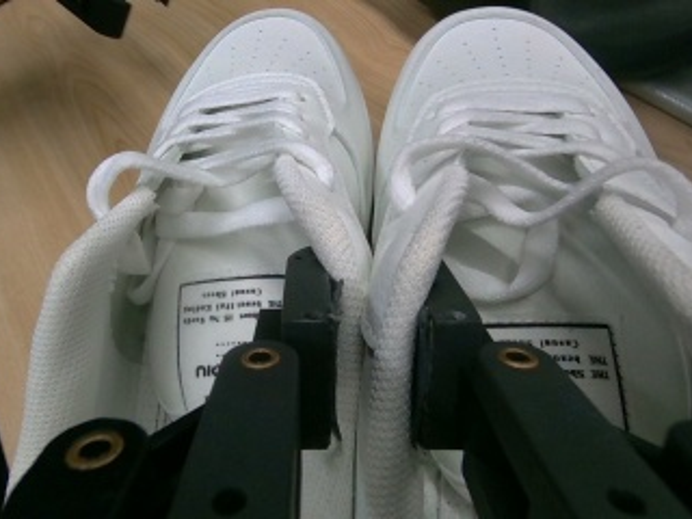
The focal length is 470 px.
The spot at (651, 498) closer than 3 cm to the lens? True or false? False
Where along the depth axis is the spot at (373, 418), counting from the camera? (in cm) Around 8.7 cm
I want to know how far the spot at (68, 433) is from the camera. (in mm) Around 57 mm
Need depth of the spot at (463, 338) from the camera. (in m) Around 0.078 m
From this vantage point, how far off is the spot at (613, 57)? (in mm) Around 235 mm
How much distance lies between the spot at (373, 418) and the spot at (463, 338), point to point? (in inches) Around 0.9 in
